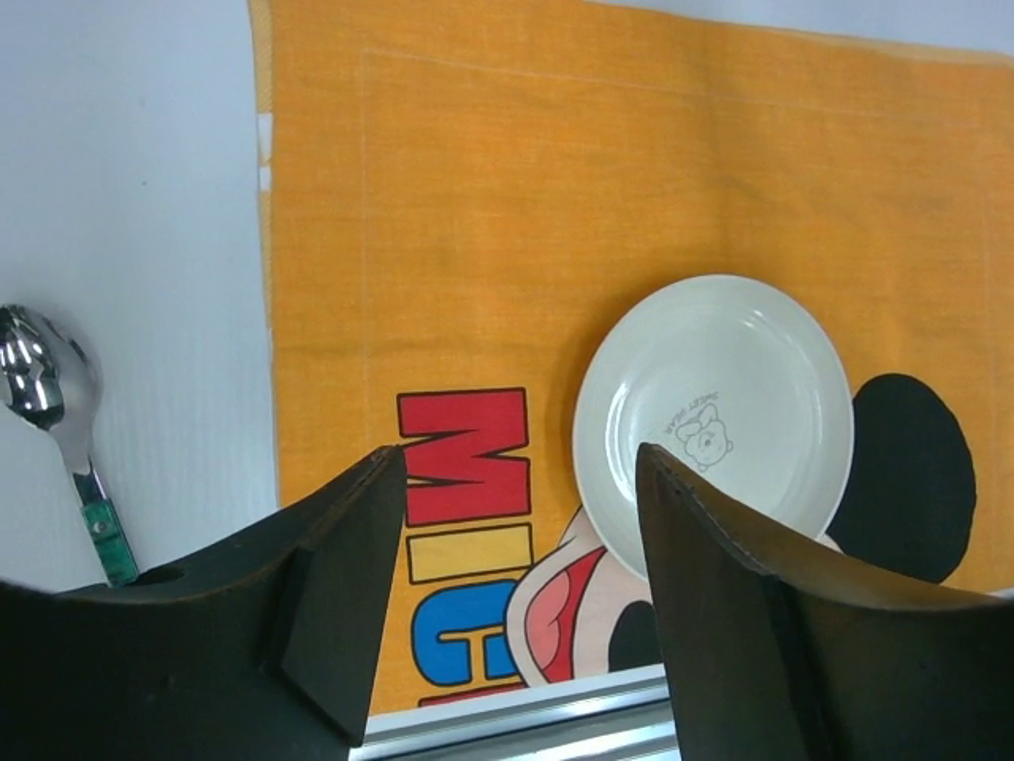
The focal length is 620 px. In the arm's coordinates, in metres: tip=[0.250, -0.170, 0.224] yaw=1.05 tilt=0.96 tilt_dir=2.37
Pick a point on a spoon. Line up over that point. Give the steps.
Spoon: pixel (45, 368)
Where the gripper would land: (404, 431)
Gap right in the image ≈ -0.166 m
Gap up in the image ≈ 0.032 m
Image right, in the arm's axes = (cos(yaw), sin(yaw)) = (cos(1.05), sin(1.05)) = (0.498, 0.867)
Image up, in the arm's axes = (-sin(yaw), cos(yaw)) = (-0.867, 0.498)
Move = gap right · image right + gap up · image up = -0.166 · (0.498, 0.867) + 0.032 · (-0.867, 0.498) = (-0.110, -0.128) m
Target = tip + move = (0.250, -0.170) + (-0.110, -0.128) = (0.140, -0.298) m
Distance to move = √((-0.110)² + (-0.128)²) = 0.169 m
Lined up to begin with (within 0.02 m)? 0.169 ≥ 0.02, so no
